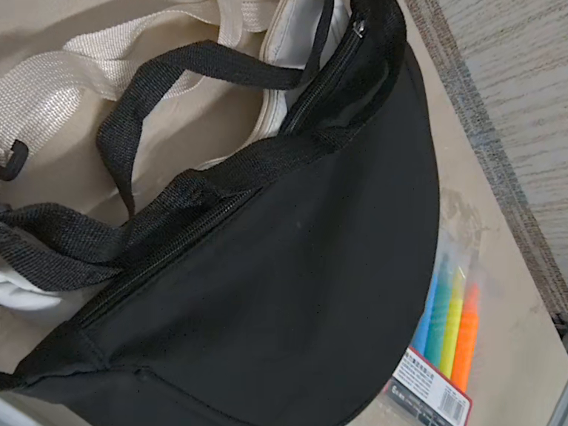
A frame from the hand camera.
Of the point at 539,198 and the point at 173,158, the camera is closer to the point at 173,158.
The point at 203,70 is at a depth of 27.9 cm.
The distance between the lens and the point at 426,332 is 37.9 cm.
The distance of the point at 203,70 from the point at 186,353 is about 14.4 cm.
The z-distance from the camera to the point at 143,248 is 24.2 cm.
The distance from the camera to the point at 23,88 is 23.0 cm.
